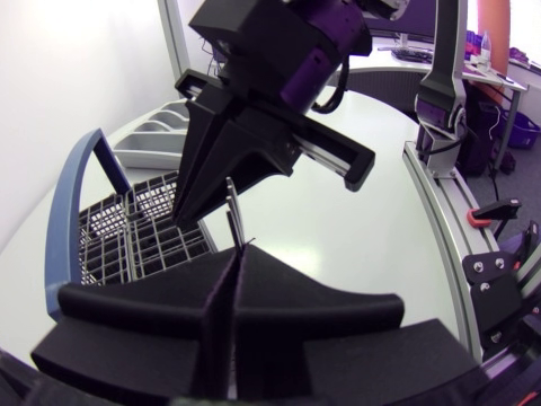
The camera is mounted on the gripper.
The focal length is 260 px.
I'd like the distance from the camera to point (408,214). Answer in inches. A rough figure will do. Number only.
14
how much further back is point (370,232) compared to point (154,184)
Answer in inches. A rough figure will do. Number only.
3
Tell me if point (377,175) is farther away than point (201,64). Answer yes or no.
no
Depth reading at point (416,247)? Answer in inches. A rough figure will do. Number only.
12
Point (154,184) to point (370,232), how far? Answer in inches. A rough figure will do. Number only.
11
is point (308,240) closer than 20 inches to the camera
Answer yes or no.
yes
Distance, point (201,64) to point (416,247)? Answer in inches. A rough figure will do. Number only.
59
